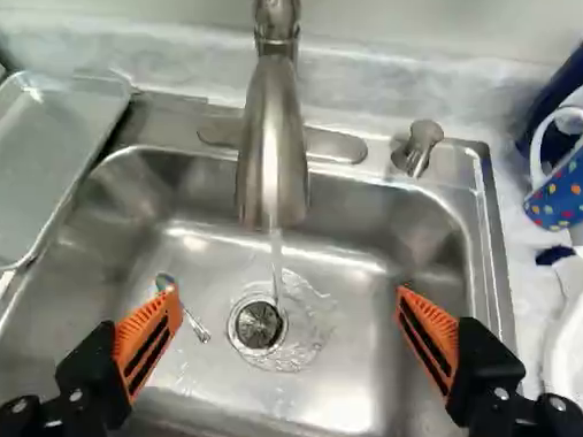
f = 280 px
Reading the photo as a north-up map, which of the faucet or the drain would you reach first when walking in from its northern edge?
the faucet
If the drain were picked up and set down right beside the faucet, would it have moved mostly away from the camera or toward the camera?
toward the camera
